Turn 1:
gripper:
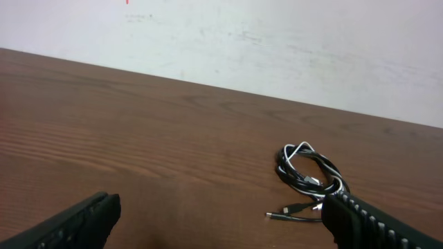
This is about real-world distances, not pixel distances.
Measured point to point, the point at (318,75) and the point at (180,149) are 0.43 metres apart.
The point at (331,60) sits 0.58 metres from the camera.
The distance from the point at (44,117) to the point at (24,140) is 0.06 metres.
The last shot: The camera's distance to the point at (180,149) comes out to 0.37 metres.
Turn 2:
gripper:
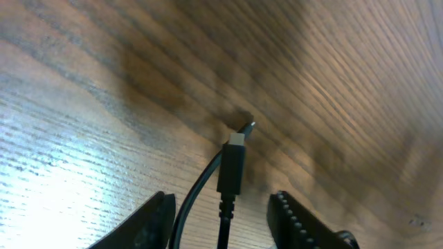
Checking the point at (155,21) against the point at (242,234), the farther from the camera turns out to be the point at (242,234).
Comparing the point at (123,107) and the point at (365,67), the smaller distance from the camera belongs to the point at (123,107).
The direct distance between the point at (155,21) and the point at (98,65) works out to 0.03 metres.
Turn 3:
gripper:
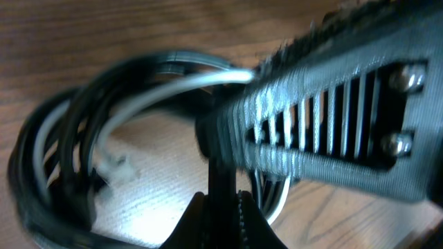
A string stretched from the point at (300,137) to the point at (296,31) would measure 0.25 metres.
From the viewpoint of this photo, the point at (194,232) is 0.06 metres away.
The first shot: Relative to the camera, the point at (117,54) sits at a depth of 0.56 metres.
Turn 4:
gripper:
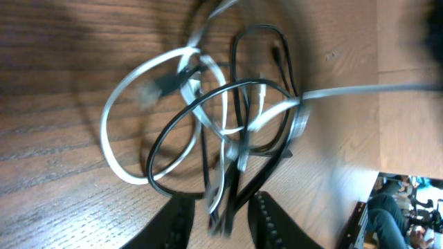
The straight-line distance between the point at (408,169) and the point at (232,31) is 0.96 metres.
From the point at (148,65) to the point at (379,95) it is 0.93 metres.
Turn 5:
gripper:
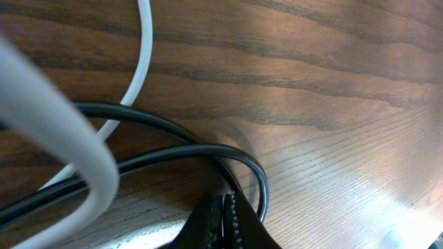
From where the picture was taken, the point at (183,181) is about 0.09 metres away.
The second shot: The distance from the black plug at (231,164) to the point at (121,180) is 0.07 metres.
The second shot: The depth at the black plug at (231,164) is 0.10 metres.
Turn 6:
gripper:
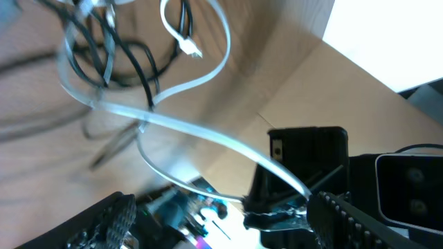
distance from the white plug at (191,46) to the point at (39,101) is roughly 0.16 metres
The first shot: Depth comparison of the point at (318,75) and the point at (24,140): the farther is the point at (318,75).
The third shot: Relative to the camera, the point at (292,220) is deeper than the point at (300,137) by 0.21 metres.
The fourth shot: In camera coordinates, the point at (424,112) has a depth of 0.77 metres.
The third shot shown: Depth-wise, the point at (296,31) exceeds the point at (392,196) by 0.21 metres.
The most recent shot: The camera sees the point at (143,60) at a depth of 0.23 metres.
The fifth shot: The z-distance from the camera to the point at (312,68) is 0.11 metres.
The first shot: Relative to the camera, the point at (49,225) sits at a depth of 0.06 metres.
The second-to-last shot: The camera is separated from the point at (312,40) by 0.10 metres.
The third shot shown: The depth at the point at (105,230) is 0.20 metres.
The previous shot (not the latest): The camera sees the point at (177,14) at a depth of 0.07 metres.
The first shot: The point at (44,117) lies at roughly 0.37 metres from the camera.
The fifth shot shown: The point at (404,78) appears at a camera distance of 0.17 metres.
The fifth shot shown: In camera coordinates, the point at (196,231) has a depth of 0.06 metres.
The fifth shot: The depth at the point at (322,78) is 0.11 metres.
